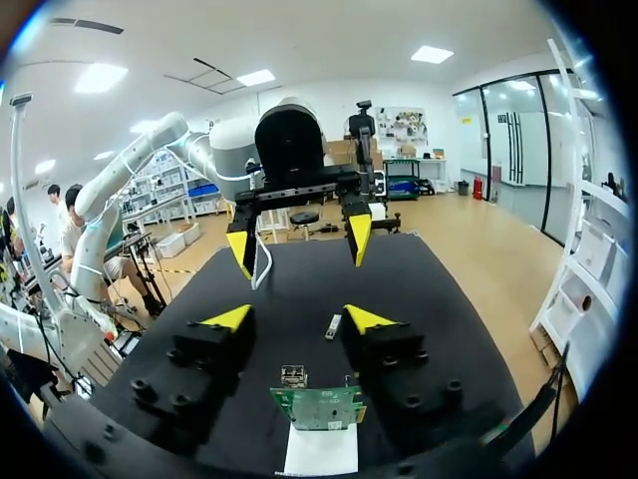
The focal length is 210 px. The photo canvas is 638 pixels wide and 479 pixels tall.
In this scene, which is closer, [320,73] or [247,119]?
[247,119]

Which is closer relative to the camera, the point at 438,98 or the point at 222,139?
the point at 222,139

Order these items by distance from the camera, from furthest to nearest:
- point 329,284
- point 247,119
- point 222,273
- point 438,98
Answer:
1. point 438,98
2. point 222,273
3. point 329,284
4. point 247,119

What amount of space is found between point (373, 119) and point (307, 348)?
7.926ft

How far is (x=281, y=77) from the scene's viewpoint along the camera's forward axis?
2.965 meters

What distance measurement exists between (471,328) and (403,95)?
4.445m

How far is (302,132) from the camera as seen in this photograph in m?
0.195

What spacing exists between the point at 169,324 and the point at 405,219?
281.4 cm

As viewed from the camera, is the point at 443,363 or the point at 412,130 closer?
the point at 443,363

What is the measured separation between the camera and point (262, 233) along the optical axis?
275.8 centimetres

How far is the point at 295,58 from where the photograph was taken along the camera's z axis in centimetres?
230.8

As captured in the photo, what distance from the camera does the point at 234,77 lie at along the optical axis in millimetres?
2586

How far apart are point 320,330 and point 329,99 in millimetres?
4074

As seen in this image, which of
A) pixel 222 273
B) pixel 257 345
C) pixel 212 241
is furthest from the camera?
pixel 212 241

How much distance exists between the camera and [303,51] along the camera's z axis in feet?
6.964

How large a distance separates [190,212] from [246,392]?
4.454 meters

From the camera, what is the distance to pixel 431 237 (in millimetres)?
2042

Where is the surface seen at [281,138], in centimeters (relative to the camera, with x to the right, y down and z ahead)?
(-2.4, -9.5, 19.8)

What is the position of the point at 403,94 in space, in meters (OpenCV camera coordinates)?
(1.949, -2.742, 3.185)

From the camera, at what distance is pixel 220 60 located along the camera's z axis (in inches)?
75.50

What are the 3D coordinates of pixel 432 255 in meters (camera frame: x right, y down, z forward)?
(0.339, 0.064, 0.487)

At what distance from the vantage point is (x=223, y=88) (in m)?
2.902

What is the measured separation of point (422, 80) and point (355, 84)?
4.950 feet
